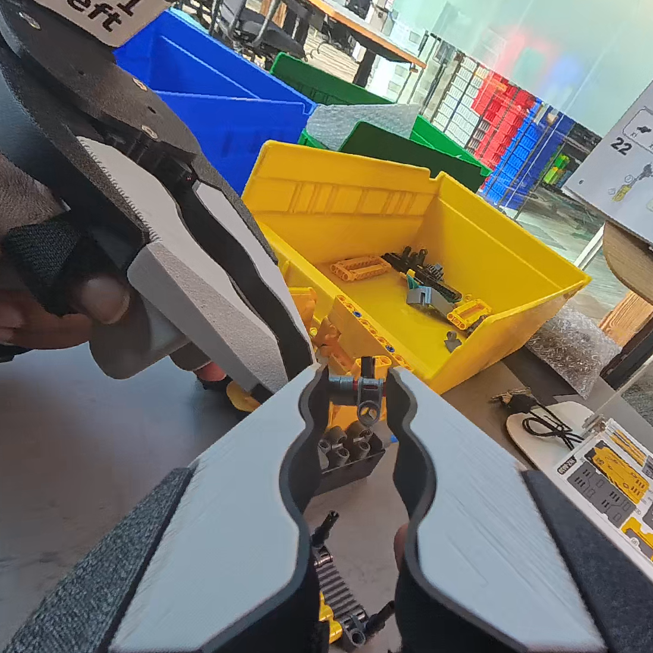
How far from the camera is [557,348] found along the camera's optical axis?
0.533 m

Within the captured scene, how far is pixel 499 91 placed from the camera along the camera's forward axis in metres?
5.092

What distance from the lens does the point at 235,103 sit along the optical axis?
437 millimetres

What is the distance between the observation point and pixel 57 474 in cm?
21.5

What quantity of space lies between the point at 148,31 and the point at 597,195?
0.508m

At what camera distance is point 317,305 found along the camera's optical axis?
357 mm

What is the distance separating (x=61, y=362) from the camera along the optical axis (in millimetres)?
271

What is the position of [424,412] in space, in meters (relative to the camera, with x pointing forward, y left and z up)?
(0.109, -0.023, -0.021)

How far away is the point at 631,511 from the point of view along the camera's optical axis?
1.130 ft

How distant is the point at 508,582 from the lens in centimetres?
6.3

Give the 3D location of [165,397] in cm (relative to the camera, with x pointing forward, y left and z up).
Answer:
(27.8, 9.0, -4.4)

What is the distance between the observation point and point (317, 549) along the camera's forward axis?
221mm

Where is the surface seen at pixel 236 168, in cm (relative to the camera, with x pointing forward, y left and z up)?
(50.0, 8.1, 14.1)
